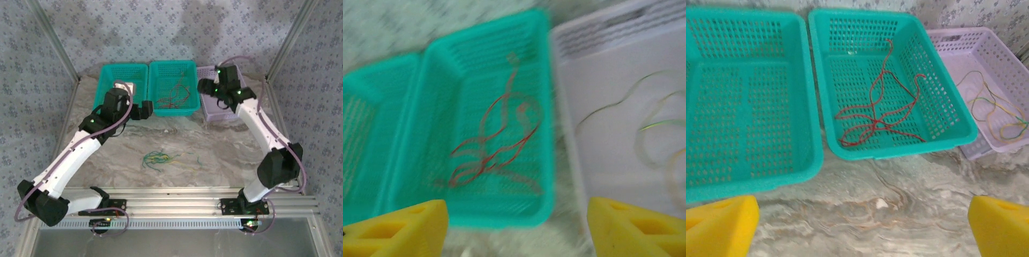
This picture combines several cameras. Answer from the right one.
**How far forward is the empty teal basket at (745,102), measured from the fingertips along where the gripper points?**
32.9 centimetres.

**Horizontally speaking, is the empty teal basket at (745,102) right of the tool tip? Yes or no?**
No.

